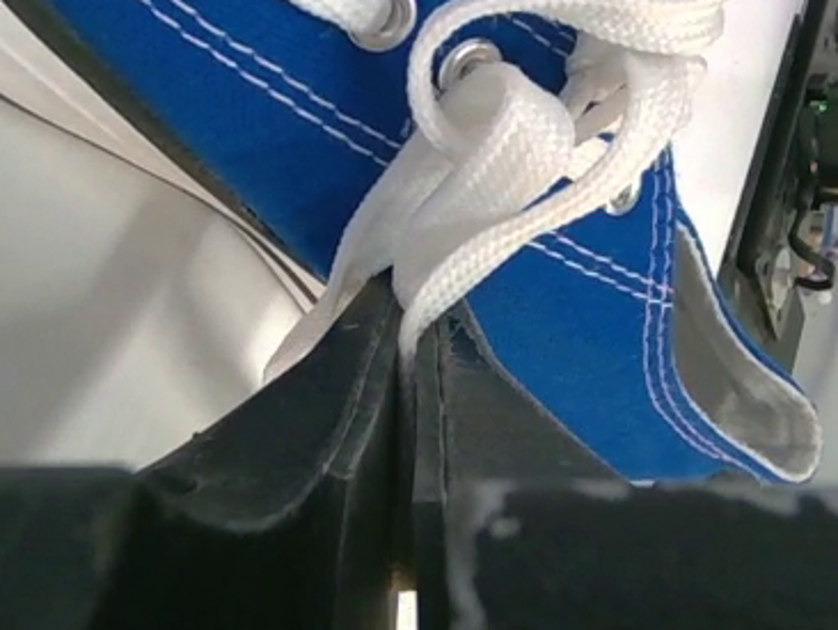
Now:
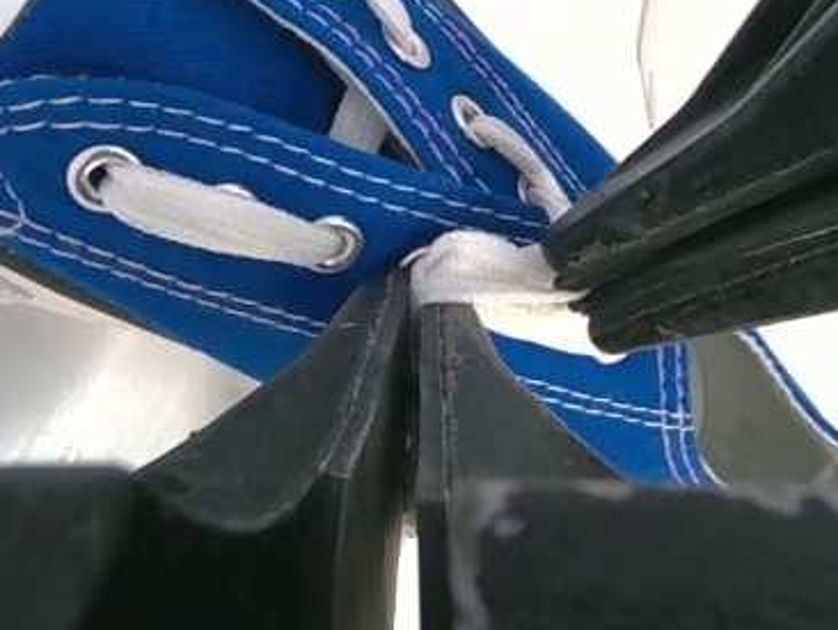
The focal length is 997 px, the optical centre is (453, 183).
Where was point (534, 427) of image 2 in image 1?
on the gripper
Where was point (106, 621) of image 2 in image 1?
on the gripper
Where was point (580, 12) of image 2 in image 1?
out of view
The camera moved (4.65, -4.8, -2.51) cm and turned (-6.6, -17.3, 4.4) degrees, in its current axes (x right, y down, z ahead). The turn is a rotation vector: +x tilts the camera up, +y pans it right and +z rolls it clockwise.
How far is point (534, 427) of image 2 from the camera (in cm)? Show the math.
In image 1: it moves with the camera, so can't triangulate
Depth ≈ 8.9 cm
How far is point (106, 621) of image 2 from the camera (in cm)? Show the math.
In image 1: it moves with the camera, so can't triangulate
Depth ≈ 3.6 cm
